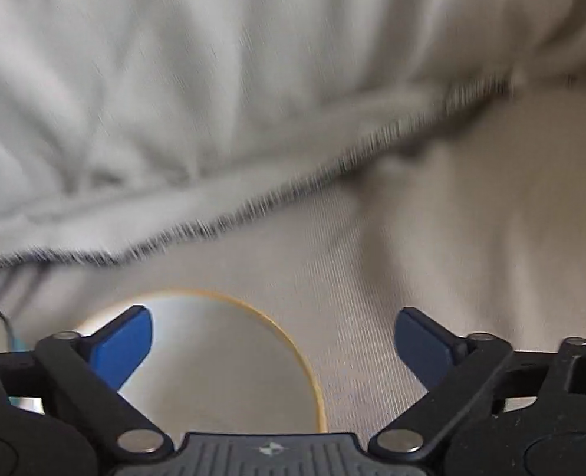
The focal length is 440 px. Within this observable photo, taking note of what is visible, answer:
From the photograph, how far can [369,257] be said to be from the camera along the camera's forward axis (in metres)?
0.28

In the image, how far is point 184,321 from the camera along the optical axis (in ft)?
0.58

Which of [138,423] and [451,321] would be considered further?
[451,321]

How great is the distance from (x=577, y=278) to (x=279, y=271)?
0.20 meters

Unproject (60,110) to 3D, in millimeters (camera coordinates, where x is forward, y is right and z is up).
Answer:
(335, -203, 110)

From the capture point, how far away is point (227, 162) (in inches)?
16.01

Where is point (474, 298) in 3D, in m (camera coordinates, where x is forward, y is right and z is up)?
(0.239, 0.105, -0.036)

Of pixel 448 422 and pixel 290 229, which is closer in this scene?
pixel 448 422

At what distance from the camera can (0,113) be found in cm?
32.4

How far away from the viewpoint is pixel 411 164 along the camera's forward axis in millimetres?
322

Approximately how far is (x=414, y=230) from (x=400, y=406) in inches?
4.57

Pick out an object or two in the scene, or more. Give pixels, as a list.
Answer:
- yellow-rimmed bowl (219, 370)

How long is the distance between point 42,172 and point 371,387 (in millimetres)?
348

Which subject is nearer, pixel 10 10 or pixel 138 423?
pixel 138 423

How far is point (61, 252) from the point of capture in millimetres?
318

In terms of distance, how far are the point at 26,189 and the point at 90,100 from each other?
120 mm

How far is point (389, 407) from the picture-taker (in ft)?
0.69

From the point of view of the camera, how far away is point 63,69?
318 millimetres
